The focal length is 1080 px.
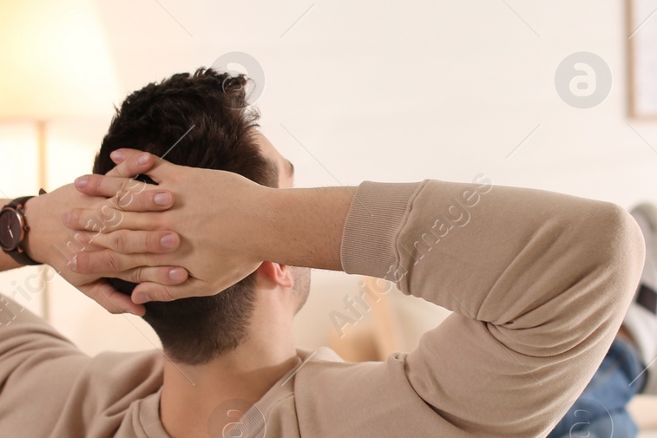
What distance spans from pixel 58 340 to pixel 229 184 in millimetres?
458

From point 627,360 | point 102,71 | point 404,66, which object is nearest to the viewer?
point 627,360

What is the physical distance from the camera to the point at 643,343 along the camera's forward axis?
183 centimetres

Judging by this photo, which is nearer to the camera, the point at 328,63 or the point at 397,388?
the point at 397,388

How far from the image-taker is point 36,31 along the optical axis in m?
2.46

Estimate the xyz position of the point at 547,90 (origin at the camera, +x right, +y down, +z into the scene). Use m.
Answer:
(0.62, -0.37, 3.04)

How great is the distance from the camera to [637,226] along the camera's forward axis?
2.48ft

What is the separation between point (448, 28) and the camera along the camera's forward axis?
9.82 feet

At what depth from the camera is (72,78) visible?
8.07 ft

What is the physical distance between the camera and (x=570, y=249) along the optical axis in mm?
727

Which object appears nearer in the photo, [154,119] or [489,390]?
[489,390]

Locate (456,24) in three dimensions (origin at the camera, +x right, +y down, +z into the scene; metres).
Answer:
(0.36, -0.54, 3.00)

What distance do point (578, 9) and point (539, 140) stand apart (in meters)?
0.39

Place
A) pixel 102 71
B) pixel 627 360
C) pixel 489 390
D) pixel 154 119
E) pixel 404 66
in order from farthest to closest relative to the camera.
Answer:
1. pixel 404 66
2. pixel 102 71
3. pixel 627 360
4. pixel 154 119
5. pixel 489 390

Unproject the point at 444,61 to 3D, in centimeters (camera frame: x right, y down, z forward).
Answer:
(32, -44, 299)

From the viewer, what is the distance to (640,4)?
3.08 meters

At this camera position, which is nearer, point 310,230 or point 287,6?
point 310,230

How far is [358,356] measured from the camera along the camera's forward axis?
8.47 feet

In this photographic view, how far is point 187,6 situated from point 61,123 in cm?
44

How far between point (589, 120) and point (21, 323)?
87.2 inches

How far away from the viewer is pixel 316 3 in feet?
9.57

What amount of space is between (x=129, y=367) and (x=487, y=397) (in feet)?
1.57

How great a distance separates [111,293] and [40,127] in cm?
177
